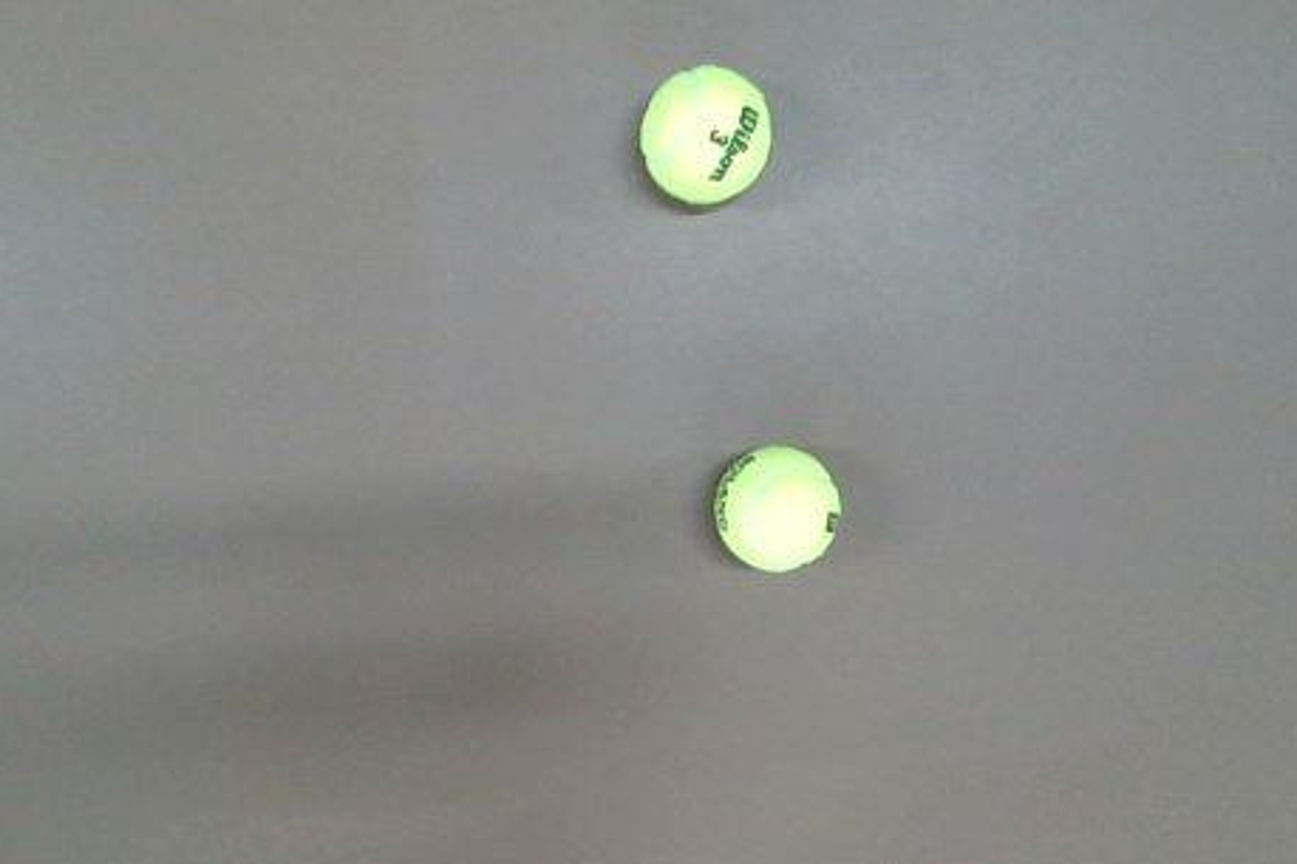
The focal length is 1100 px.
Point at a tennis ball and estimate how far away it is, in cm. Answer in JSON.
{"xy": [706, 131], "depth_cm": 54.4}
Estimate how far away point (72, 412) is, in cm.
63.1
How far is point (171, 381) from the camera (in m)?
0.63
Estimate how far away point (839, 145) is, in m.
0.60
